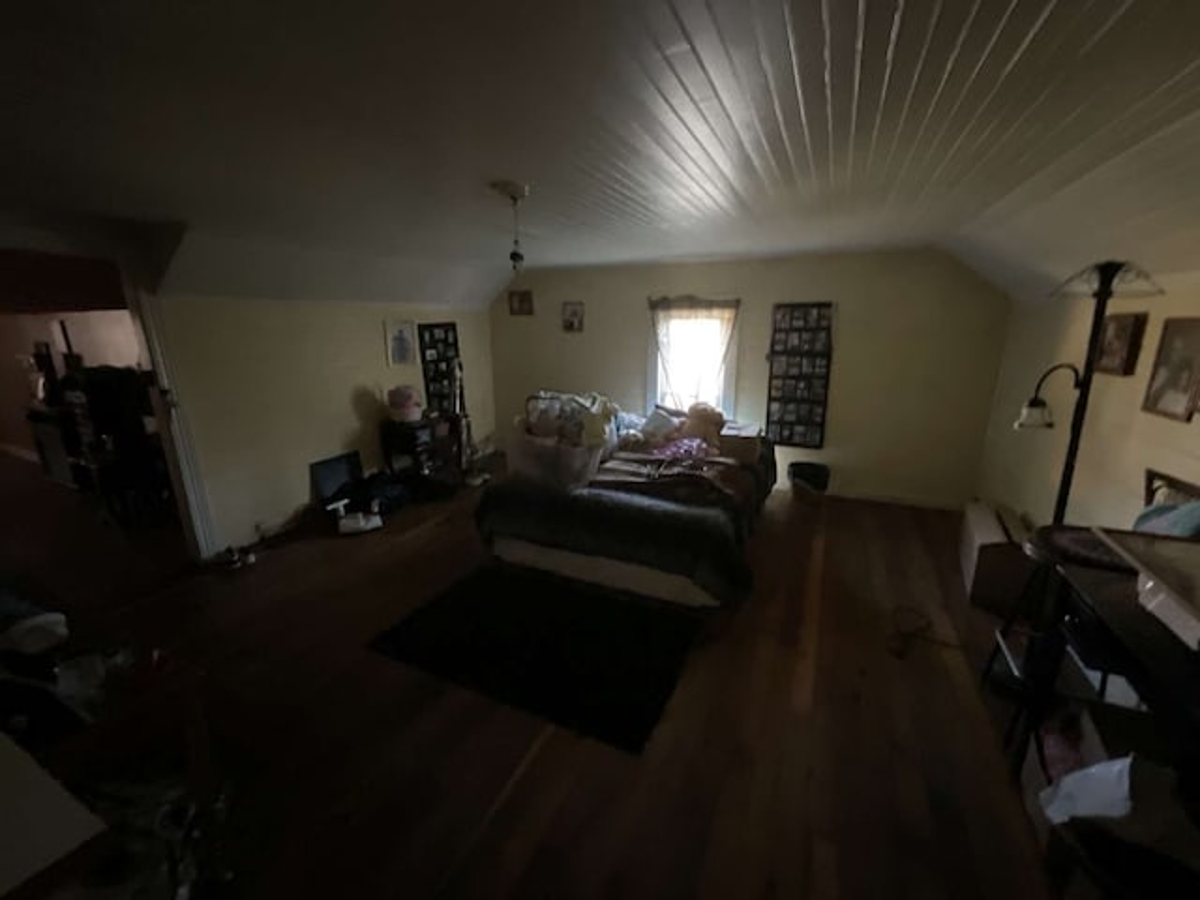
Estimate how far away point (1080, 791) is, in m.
1.182
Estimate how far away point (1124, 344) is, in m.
2.242
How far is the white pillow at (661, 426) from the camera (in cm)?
390.0
